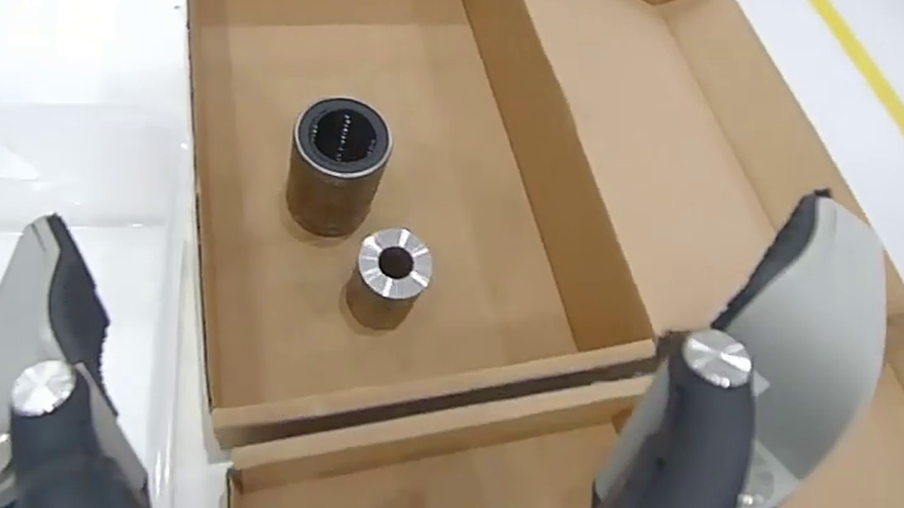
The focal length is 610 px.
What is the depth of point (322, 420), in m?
0.251
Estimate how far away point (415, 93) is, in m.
0.422
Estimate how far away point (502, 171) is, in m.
0.404
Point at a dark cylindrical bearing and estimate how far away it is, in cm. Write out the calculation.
Pixel: (340, 139)
Opposite edges: (308, 230), (358, 100)
Span in the image = sqrt((358 - 308)^2 + (230 - 100)^2) = 139 px
Physical span: about 7.9 cm
Distance = focal length * physical span / span in the image = 610 * 7.9 / 139 = 34.7 cm
